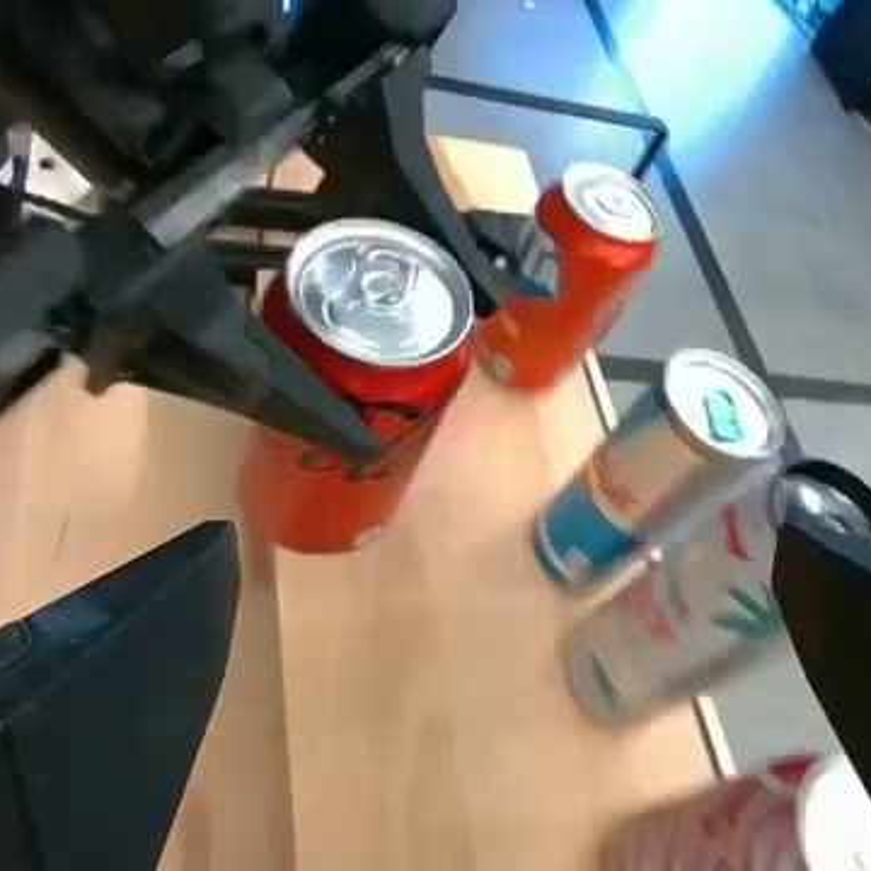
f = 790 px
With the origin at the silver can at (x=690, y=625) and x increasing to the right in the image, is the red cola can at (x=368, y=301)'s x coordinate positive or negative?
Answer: negative
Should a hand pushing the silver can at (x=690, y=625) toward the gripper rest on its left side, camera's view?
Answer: no
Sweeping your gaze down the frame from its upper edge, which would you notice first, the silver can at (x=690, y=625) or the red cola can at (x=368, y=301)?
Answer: the red cola can
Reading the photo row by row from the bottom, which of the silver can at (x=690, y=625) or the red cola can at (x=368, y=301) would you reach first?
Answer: the silver can
